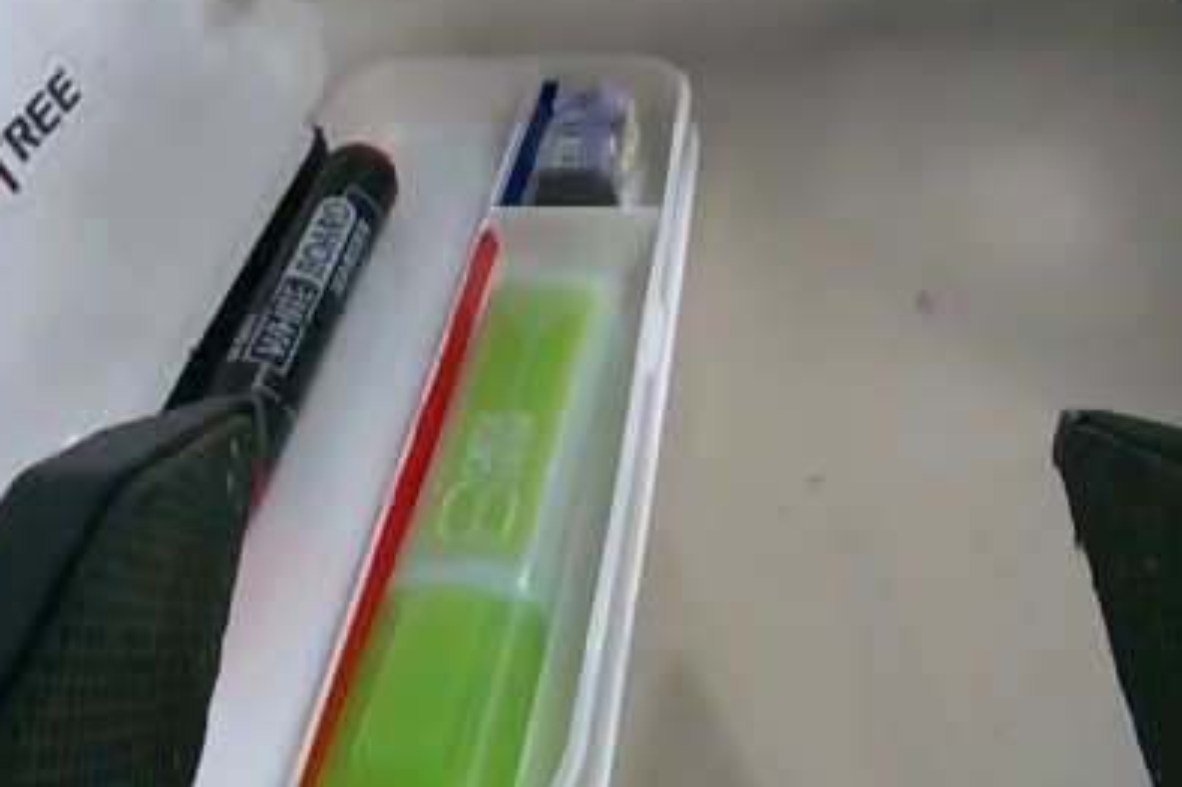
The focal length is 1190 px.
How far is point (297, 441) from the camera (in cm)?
22.1
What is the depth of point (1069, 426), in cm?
10.4
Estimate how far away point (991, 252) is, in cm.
23.6
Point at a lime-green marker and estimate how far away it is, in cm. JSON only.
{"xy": [423, 758], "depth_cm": 15.9}
